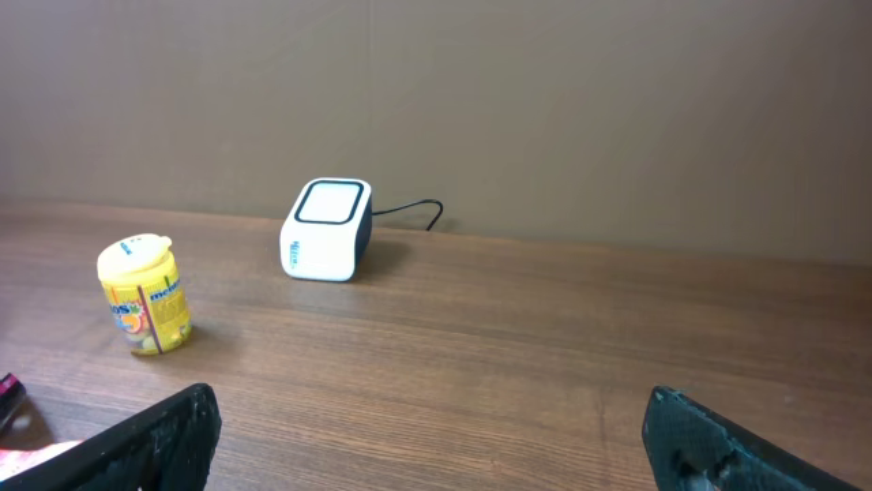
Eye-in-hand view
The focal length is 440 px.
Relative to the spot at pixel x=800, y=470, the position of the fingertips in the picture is higher.
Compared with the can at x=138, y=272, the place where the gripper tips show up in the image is lower.
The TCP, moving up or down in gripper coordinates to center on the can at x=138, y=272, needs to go 4 inches down.
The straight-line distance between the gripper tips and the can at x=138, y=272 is 14 inches.
